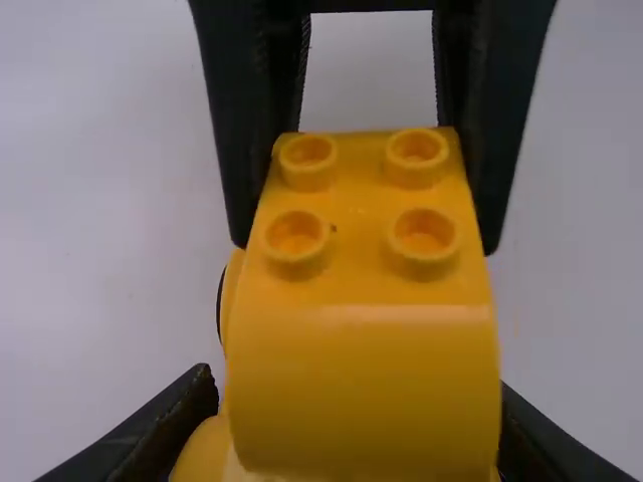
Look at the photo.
Operator: distance from camera to the taxi at (366, 386) (mm)?
Robot: 47
Operator: distance from camera to point (126, 306) (mm)?
Robot: 126
Operator: distance from camera to point (247, 146) (mm)?
Robot: 61
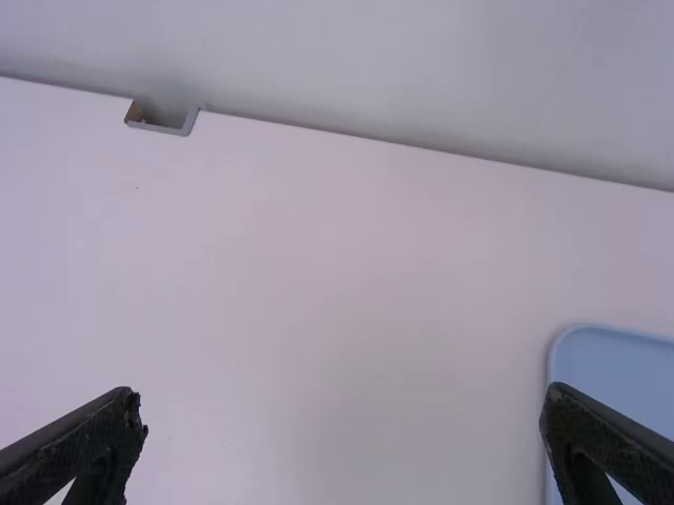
Operator: distance from camera to the blue tray at (620, 363) (mm)?
Robot: 304
Operator: distance from camera to point (98, 248) (mm)?
Robot: 333
Operator: distance from camera to point (241, 307) (mm)?
Robot: 317
